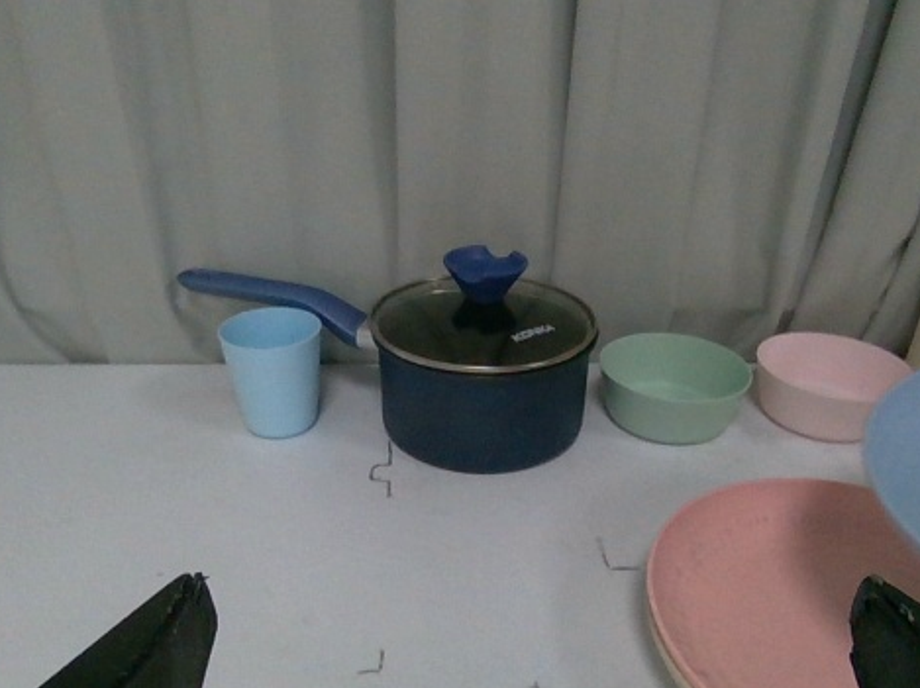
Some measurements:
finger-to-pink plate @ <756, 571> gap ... 40.5 cm
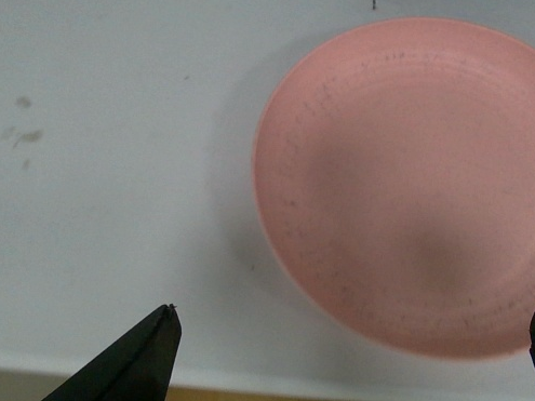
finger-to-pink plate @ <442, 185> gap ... 20.1 cm
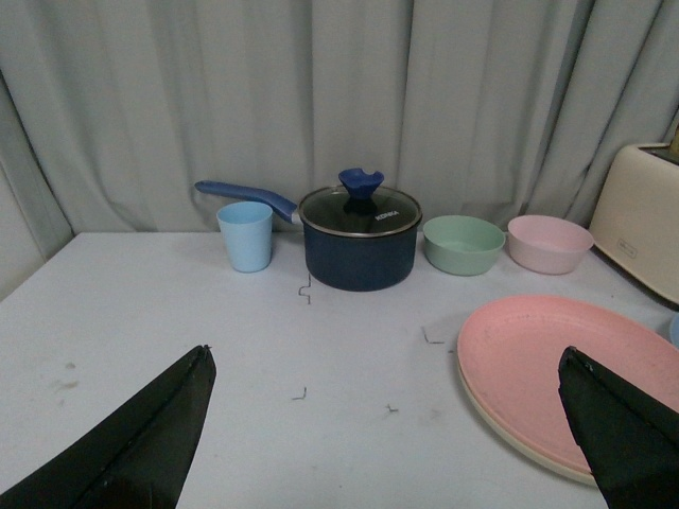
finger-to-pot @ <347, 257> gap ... 43.7 cm
